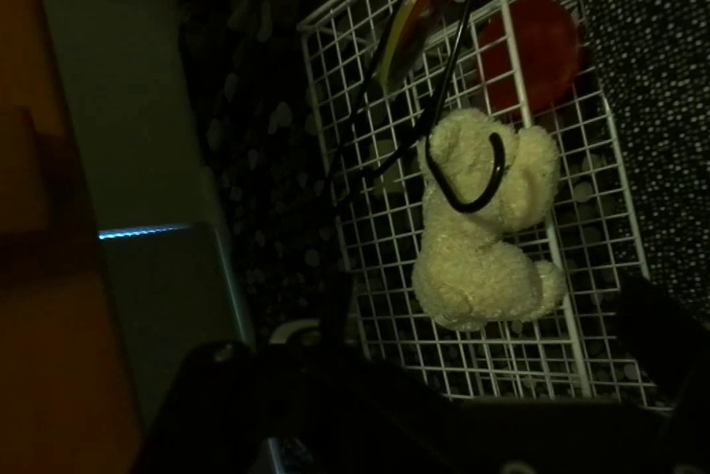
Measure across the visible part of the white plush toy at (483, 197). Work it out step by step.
True size ≈ 15.2 cm
Edges: (479, 111), (491, 321)
Size in pixels = √((491 − 479)² + (321 − 111)²) = 210 px
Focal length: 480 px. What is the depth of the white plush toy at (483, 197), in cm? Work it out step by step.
Depth = focal length × true size ÷ size in pixels = 480 × 15.2 ÷ 210 = 34.7 cm
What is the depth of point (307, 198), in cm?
107.0
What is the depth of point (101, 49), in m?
1.25
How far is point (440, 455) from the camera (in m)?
0.07
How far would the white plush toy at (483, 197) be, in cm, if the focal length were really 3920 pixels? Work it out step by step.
Depth = focal length × true size ÷ size in pixels = 3920 × 15.2 ÷ 210 = 283.7 cm
